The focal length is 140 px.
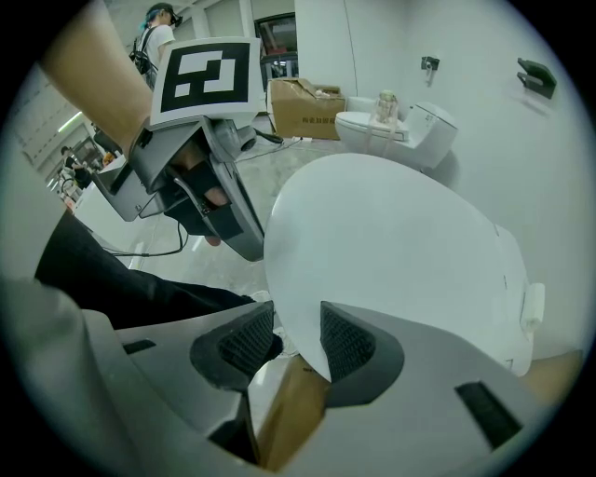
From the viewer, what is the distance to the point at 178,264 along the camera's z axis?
67.9cm

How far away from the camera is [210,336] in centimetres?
5.3

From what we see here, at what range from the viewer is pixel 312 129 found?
136.7 centimetres

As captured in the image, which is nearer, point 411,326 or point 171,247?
point 411,326

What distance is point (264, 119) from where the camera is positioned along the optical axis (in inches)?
81.48

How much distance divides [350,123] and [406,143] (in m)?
0.349

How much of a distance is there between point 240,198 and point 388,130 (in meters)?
0.919

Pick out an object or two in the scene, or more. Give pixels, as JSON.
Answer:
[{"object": "lid", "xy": [399, 242]}, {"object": "cardboard box", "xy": [304, 99]}]

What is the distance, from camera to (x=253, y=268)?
26.50 inches

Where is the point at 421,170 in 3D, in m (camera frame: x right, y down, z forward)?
(0.839, -0.435, 0.724)

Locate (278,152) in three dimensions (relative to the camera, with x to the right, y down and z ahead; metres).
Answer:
(-0.194, -0.844, 1.310)

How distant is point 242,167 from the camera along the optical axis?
1.188 metres

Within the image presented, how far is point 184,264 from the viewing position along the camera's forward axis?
68.1cm

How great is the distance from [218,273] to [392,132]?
1.214 metres

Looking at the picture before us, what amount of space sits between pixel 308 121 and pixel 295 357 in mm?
1912

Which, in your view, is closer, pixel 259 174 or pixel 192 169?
pixel 192 169

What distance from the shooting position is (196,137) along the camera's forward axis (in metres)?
0.066

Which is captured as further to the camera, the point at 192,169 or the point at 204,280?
the point at 204,280
